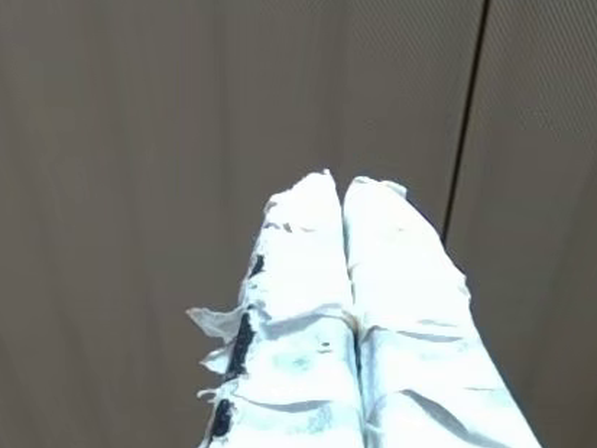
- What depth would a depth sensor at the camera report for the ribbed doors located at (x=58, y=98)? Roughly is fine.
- roughly 396 mm
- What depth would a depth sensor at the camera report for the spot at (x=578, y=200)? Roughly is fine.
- roughly 425 mm
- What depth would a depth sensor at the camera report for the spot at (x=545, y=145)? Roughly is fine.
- roughly 401 mm
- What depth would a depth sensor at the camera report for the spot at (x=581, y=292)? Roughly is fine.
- roughly 471 mm
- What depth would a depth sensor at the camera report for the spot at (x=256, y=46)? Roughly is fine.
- roughly 371 mm
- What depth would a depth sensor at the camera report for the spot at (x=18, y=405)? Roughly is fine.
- roughly 581 mm
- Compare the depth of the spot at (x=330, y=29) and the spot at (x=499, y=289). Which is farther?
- the spot at (x=499, y=289)
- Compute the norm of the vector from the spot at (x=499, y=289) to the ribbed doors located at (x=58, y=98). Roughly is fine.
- roughly 232 mm
